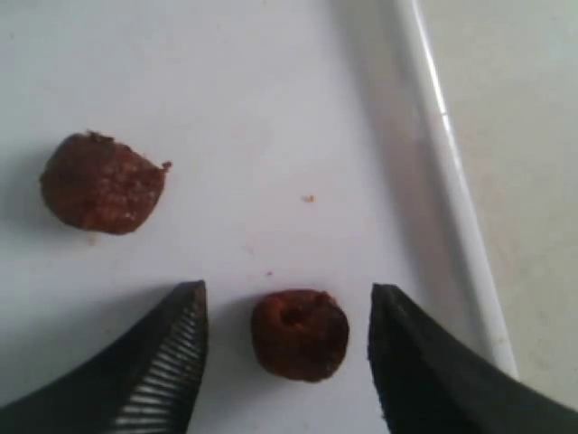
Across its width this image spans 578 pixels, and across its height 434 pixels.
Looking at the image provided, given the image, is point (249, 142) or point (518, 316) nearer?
point (249, 142)

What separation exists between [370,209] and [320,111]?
3.2 cm

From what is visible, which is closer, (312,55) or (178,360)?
(178,360)

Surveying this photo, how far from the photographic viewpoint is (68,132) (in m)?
0.115

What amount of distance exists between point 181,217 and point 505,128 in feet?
0.325

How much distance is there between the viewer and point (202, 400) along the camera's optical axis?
0.427ft

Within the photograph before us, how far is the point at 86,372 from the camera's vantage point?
7.5 cm

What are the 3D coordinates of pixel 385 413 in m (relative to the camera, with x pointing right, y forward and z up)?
(0.023, 0.105, -0.051)

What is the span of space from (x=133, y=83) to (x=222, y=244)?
4.9 cm

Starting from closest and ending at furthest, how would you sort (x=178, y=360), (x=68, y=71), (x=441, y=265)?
1. (x=178, y=360)
2. (x=68, y=71)
3. (x=441, y=265)

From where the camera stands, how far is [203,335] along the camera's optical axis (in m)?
0.114

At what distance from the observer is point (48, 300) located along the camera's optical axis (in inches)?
4.73

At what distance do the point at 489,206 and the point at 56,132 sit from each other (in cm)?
12.5

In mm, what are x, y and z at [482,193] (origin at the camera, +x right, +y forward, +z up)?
(60, 136, 1)

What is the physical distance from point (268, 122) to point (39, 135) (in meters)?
0.059

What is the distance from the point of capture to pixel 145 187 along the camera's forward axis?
0.106 metres

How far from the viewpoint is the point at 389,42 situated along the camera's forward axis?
0.391 ft

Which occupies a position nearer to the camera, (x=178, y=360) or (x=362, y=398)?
(x=178, y=360)

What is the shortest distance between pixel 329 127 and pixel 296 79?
0.63 inches

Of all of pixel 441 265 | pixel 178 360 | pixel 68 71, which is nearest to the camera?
pixel 178 360

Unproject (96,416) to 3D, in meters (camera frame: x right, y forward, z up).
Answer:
(-0.026, 0.061, -0.030)

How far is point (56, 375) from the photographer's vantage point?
12.3 centimetres

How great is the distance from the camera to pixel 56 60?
0.113m
